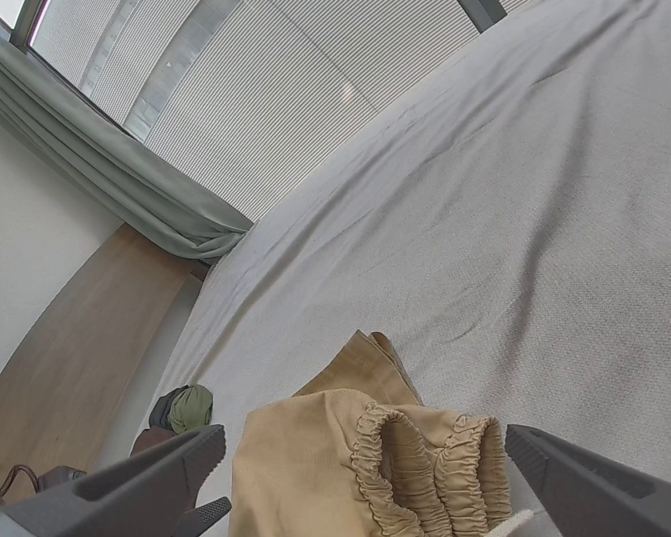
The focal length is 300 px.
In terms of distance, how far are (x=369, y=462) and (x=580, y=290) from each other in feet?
0.56

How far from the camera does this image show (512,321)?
0.618 feet

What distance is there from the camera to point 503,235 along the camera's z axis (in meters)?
0.24

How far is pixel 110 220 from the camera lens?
4.002 ft

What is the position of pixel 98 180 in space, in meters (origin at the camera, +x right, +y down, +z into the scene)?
(-1.025, -0.381, 1.087)

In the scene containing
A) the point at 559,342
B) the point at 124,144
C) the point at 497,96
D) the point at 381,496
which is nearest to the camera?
the point at 381,496

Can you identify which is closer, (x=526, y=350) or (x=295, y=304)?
(x=526, y=350)

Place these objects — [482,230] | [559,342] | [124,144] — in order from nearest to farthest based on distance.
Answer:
1. [559,342]
2. [482,230]
3. [124,144]

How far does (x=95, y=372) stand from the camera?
0.84 meters

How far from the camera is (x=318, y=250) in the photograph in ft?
1.79

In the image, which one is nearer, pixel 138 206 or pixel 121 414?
pixel 121 414

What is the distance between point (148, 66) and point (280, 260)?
3.660ft

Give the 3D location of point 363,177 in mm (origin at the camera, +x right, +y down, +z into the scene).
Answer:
(57, -193, 619)

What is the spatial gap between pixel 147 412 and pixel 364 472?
3.446 ft

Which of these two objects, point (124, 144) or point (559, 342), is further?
point (124, 144)

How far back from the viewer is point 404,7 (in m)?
0.87

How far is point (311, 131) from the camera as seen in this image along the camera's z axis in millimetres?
1165

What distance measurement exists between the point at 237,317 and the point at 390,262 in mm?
423

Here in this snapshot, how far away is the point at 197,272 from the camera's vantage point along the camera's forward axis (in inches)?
55.59

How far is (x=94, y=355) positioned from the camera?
86.9cm

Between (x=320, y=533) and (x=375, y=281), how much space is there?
0.26 m

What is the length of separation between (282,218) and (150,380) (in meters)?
0.78

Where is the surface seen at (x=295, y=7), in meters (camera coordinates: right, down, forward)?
(-0.166, -0.951, 0.890)
